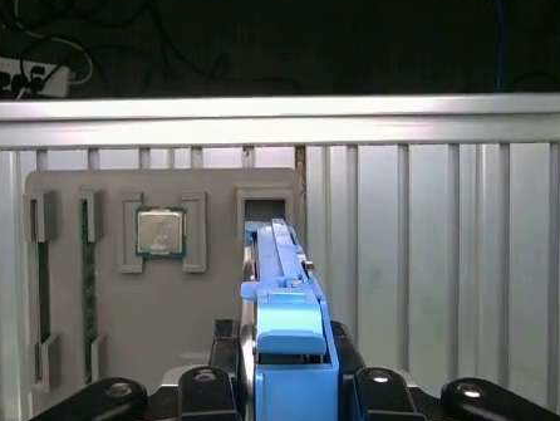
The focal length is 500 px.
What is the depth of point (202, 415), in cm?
9.2
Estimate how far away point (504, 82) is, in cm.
122.2
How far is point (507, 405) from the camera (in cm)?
9.9
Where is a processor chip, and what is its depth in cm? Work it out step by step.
Location: (161, 225)
Edges: (137, 232), (185, 232)
Size in the image = 185 - 137 = 48 px
Physical size ≈ 3.5 cm
Distance from the camera = focal length · physical size / size in the image = 500 · 3.5 / 48 = 36.5 cm
